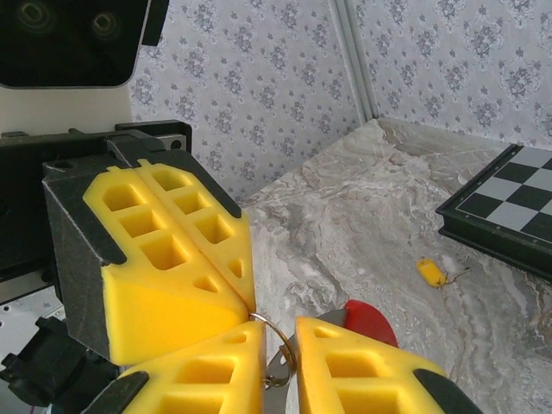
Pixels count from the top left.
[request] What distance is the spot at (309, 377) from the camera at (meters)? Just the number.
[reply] 0.063
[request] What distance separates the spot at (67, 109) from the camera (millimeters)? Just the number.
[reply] 122
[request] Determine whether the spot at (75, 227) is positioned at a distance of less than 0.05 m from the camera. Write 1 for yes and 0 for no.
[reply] 0
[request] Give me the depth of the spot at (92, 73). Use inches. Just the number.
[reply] 4.5
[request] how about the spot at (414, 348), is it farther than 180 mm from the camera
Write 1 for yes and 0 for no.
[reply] 1
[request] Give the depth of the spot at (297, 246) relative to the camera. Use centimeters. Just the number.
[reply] 57.6
